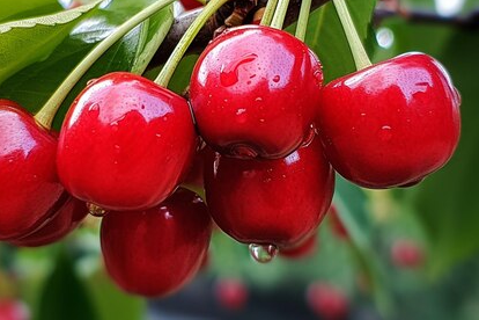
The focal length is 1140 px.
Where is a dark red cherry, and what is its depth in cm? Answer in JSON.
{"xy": [390, 121], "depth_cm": 18.7}
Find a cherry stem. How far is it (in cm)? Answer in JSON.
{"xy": [118, 35], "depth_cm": 20.9}
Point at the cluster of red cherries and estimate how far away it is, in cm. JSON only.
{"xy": [206, 144], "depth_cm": 20.4}
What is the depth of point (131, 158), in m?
0.186
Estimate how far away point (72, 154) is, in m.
0.187
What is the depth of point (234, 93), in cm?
18.4
